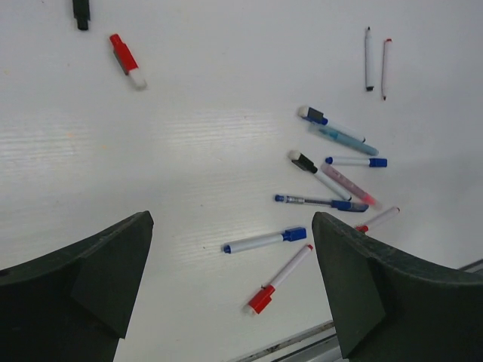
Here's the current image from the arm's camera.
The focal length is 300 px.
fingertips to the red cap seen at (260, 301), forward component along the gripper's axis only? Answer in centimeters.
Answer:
About 2.5 centimeters.
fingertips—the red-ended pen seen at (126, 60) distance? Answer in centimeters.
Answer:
About 19.8 centimeters.
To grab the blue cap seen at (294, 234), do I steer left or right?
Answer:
Right.
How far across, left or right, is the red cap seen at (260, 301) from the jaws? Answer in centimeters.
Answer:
2.5 centimeters right.
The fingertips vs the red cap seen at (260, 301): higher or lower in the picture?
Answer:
Higher.
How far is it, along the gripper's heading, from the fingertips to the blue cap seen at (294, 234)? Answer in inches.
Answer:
About 3.7 inches.
